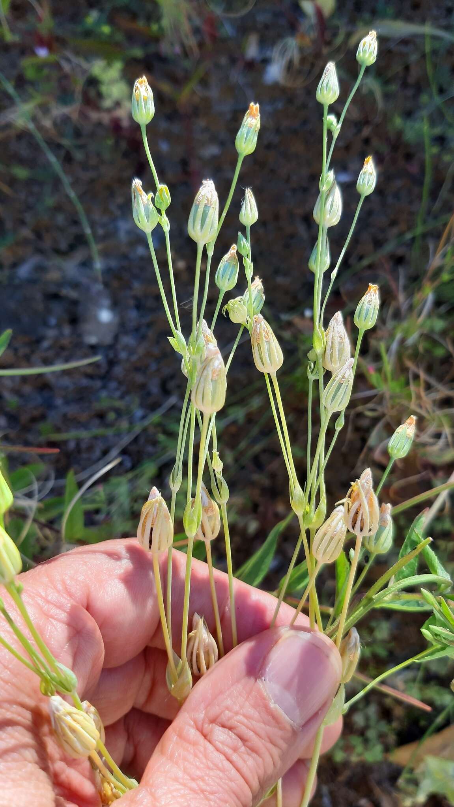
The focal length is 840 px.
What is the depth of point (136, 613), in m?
0.167
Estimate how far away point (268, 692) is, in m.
0.143
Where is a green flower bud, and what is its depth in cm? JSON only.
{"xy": [204, 214], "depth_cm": 12.7}
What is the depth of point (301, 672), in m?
0.140
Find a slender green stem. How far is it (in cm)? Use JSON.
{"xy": [214, 599], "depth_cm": 14.9}
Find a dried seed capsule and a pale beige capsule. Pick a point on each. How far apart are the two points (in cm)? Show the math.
Dried seed capsule: pixel (155, 524), depth ≈ 13.3 cm
Pale beige capsule: pixel (200, 647), depth ≈ 14.9 cm
Difference across the image ≈ 2.5 cm
Depth difference = 14.9 - 13.3 = 1.6 cm
Straight-line distance = √(difference across the image² + depth difference²) = √(2.5² + 1.6²) = 3.0 cm
